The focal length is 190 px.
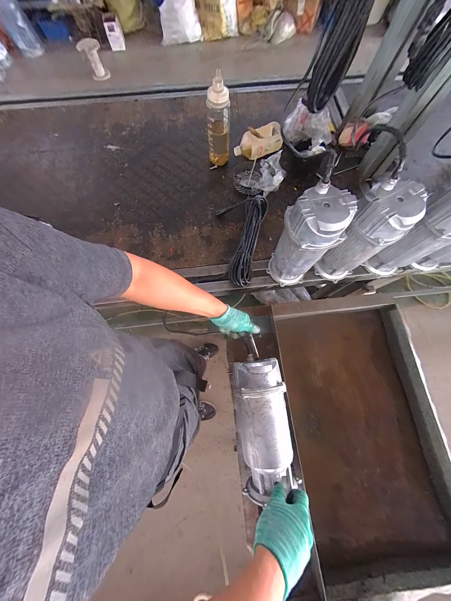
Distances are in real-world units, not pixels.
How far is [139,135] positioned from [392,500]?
1697 millimetres

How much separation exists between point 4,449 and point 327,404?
0.824 metres

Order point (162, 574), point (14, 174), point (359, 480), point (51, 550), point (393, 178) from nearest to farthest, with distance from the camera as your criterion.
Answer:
point (51, 550), point (393, 178), point (359, 480), point (14, 174), point (162, 574)

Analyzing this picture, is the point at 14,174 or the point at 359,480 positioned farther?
the point at 14,174

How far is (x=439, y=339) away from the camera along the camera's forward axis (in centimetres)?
142.1

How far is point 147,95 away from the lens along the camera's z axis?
0.979 metres

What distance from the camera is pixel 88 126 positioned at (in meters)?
0.945

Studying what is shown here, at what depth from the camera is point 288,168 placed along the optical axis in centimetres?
82.8

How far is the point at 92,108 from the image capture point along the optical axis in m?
0.922

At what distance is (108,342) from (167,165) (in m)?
0.904

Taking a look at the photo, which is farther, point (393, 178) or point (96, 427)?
point (393, 178)

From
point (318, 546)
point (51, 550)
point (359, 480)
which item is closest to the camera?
point (51, 550)

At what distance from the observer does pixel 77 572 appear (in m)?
0.161

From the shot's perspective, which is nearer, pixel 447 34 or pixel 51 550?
pixel 51 550

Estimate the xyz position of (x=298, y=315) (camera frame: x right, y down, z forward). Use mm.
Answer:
(252, 50, 663)

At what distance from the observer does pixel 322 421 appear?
0.682m

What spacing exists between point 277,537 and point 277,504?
0.153ft

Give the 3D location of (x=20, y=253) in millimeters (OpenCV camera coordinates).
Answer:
(-200, -46, 189)

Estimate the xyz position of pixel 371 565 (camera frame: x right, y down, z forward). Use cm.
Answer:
(39.4, 71.3, 52.0)

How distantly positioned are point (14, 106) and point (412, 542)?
2.358 m

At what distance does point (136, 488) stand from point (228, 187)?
0.917 m

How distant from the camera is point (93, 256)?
27.7 centimetres

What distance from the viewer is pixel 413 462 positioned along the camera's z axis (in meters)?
0.597
